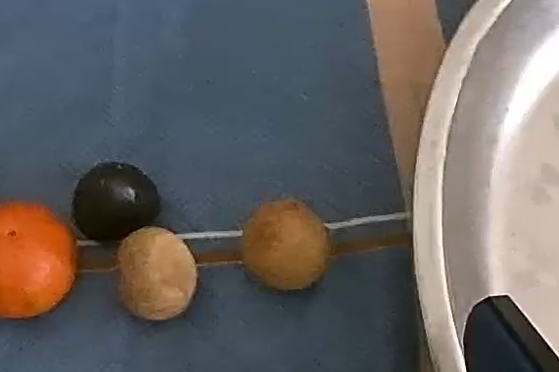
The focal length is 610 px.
Input: Within the frame, could more equal-width items be lined up side by side to the right of the bright orange tangerine at [15, 259] than to its left?
Output: yes
Input: If the bright orange tangerine at [15, 259] were turned to face away from the round tan-brown fruit at [157, 272], which way would it face in the image, left or right?
Output: left
Input: If the round tan-brown fruit at [157, 272] were slid straight up to the top edge of the photo, would it still be in the right half?
Output: no
